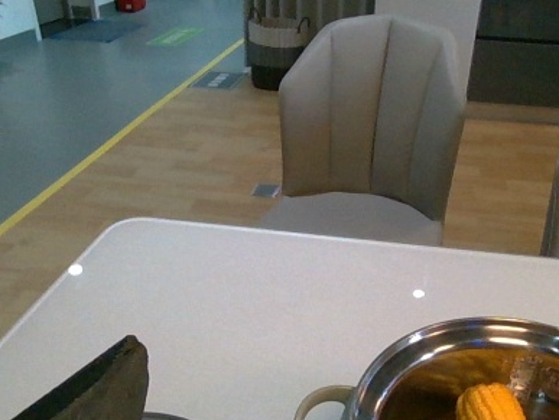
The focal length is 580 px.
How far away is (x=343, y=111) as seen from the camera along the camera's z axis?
5.012 feet

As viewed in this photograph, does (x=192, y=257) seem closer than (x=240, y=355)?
No

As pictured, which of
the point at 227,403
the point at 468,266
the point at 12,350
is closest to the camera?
the point at 227,403

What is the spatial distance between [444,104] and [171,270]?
858 mm

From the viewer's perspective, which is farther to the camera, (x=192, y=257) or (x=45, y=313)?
(x=192, y=257)

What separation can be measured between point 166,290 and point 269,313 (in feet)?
0.450

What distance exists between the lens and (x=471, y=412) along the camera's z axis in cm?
40.9

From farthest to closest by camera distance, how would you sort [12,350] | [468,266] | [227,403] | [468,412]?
[468,266] > [12,350] > [227,403] > [468,412]

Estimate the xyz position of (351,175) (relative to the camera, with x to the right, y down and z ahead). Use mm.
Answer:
(202, -95, 1596)

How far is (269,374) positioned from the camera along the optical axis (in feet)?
1.945

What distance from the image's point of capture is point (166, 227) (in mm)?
869

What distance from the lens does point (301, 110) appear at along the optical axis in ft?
4.919

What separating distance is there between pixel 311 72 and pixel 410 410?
1.182 metres

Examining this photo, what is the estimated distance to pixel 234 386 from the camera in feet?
1.902

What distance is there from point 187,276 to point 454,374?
0.420 m

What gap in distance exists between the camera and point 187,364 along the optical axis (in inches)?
24.07

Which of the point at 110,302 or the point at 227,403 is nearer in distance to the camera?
the point at 227,403

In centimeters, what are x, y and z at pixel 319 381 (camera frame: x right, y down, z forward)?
(4.2, 17.6, 58.0)

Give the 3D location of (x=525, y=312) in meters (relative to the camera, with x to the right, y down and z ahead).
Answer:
(0.297, 0.124, 0.668)

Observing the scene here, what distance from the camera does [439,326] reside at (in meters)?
0.425

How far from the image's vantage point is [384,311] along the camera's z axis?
26.77 inches

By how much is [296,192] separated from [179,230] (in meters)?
0.765

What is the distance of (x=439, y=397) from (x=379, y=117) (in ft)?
3.832
